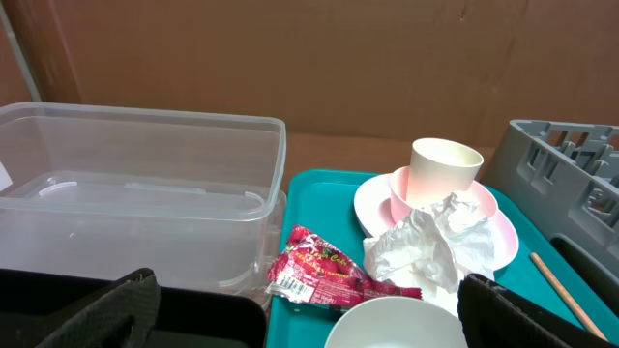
> fingertips—the red wrapper at <316, 276> distance? Report lengths in centimetres. Leave out the unit.
19.6
> fingertips—the plate at <372, 196> distance? Report lengths in centimetres. Leave out the unit.
32.6
